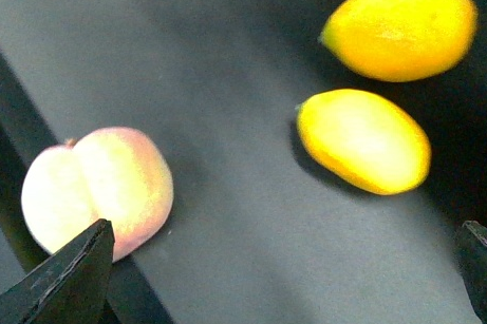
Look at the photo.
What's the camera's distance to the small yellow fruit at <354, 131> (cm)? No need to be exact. Depth: 25 cm.
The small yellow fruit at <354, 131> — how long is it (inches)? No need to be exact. 3 in, roughly.
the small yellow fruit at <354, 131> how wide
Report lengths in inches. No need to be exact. The small yellow fruit at <354, 131>: about 2 in.
